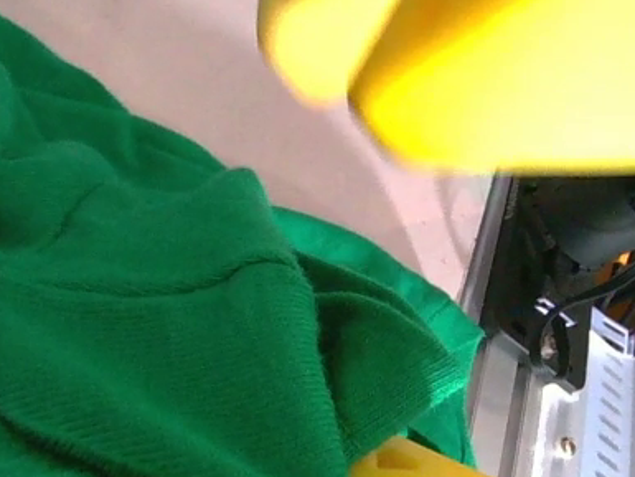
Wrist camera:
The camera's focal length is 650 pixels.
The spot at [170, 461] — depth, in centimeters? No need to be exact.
Maybe 7 cm.
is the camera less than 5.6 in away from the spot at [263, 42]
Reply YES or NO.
YES.
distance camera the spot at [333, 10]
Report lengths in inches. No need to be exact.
4 in from the camera.
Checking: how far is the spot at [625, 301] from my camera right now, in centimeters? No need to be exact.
Maybe 42 cm.
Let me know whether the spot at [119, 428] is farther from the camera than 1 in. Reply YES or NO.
YES.
